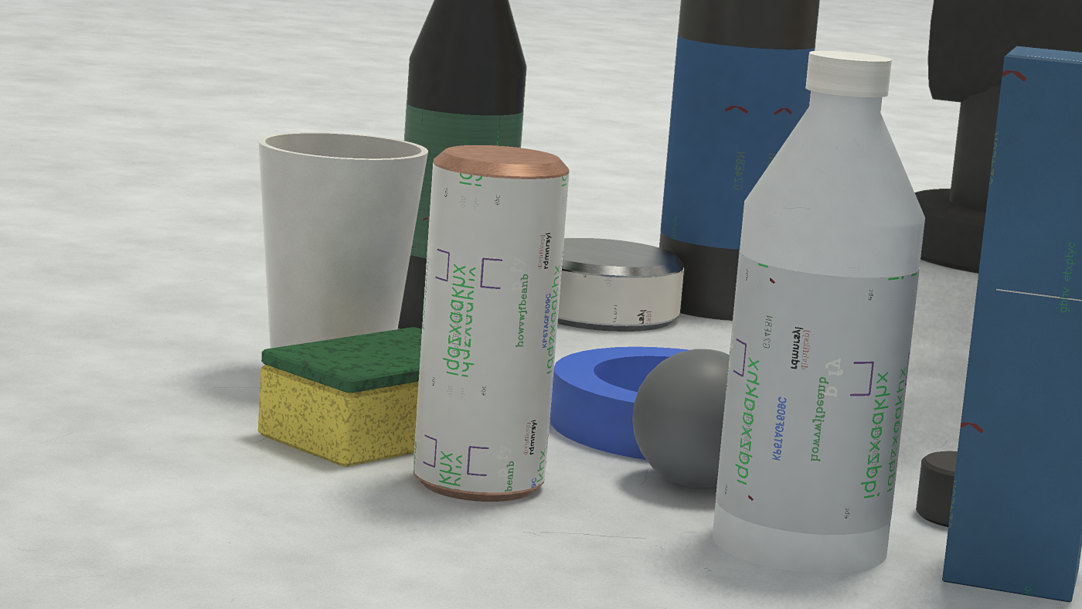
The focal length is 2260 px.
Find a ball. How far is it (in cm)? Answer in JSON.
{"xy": [683, 416], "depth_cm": 89.7}
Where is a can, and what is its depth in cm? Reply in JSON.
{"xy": [618, 285], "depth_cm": 118.6}
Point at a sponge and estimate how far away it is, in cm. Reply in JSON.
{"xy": [343, 396], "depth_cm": 91.1}
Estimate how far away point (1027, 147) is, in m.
0.794
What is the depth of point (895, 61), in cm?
275.4
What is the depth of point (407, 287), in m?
1.156
